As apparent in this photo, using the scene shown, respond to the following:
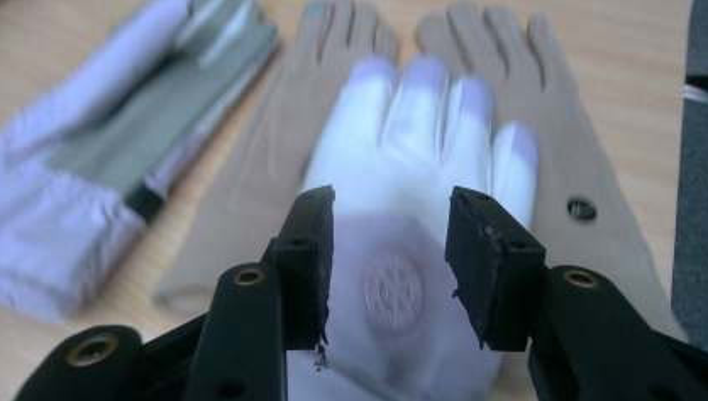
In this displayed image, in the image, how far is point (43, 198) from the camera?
0.591 ft

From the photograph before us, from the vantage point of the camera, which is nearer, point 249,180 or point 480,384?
point 480,384

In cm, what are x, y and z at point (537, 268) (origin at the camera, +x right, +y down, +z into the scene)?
(3.6, 1.3, 7.1)

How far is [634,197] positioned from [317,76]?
19.4 cm

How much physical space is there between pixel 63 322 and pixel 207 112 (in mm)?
133

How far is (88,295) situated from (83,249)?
0.021m

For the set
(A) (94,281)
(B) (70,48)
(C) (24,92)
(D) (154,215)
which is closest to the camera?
(A) (94,281)

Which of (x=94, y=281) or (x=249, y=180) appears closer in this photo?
(x=94, y=281)

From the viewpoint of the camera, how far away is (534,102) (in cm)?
21.1

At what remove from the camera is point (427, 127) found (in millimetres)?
175

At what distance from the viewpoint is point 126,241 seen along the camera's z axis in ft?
0.614

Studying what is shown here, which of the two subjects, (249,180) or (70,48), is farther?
(70,48)

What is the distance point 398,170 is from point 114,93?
167 mm

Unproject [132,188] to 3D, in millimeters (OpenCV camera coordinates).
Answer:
(-115, -6, 191)

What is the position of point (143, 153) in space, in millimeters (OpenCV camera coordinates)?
(-115, -26, 200)

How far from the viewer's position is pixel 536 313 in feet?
0.220

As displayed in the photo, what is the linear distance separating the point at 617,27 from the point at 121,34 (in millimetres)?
328

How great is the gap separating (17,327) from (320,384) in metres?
0.163

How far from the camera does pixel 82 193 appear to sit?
0.184 m

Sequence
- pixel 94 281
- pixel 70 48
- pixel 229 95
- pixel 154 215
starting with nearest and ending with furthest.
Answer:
pixel 94 281 < pixel 154 215 < pixel 229 95 < pixel 70 48

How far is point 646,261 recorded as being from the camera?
17.0cm

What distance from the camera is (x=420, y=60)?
21.5cm

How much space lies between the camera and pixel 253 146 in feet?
0.737
